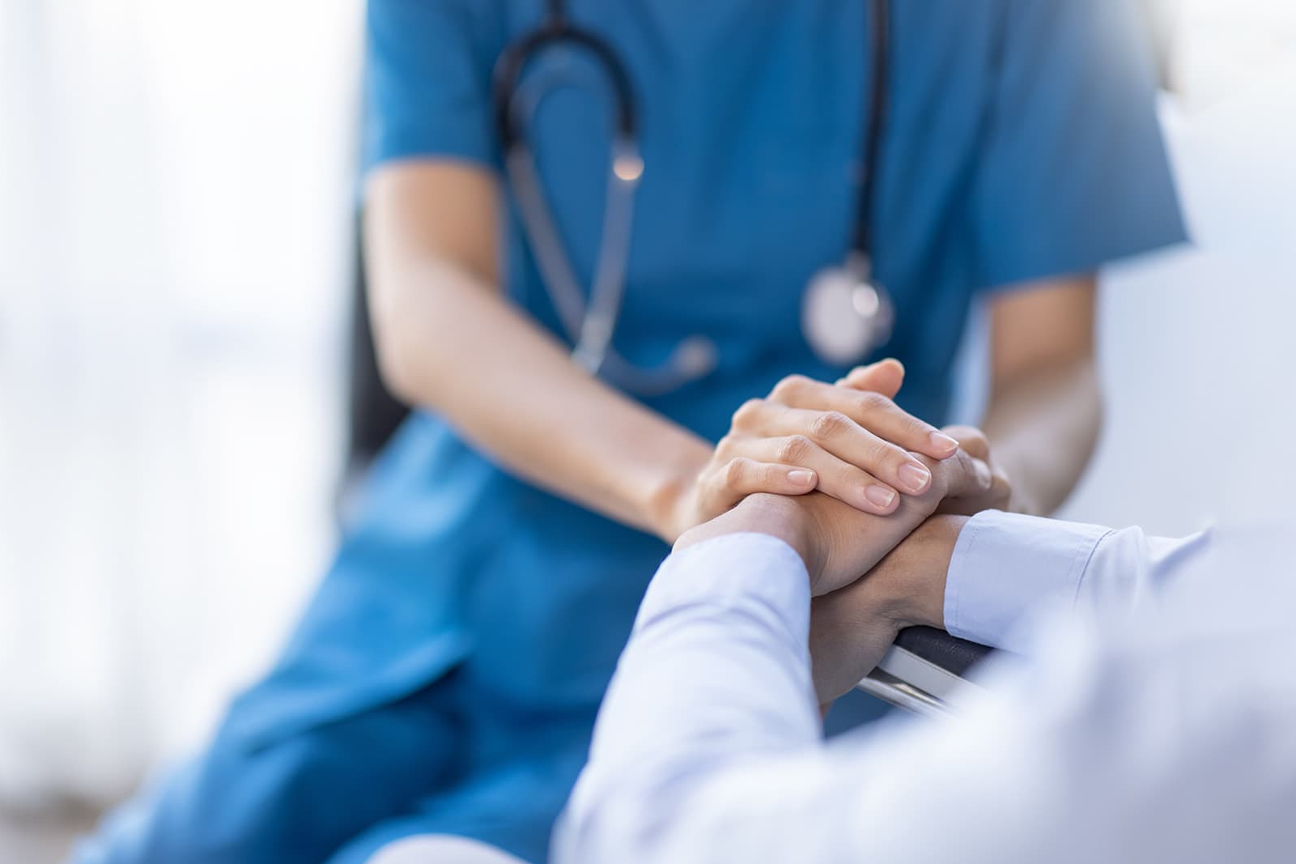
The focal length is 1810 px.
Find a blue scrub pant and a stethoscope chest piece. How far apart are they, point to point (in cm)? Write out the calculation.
Blue scrub pant: at (356, 791), depth ≈ 100.6 cm
Stethoscope chest piece: at (846, 313), depth ≈ 103.8 cm
Difference across the image ≈ 38.7 cm
Depth difference = 103.8 − 100.6 = 3.2 cm
Distance = √(difference across the image² + depth difference²) = √(38.7² + 3.2²) = 38.8 cm
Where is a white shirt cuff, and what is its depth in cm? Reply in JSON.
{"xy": [1013, 575], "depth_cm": 74.0}
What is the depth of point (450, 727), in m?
1.040
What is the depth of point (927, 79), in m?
1.049
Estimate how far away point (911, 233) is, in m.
1.085
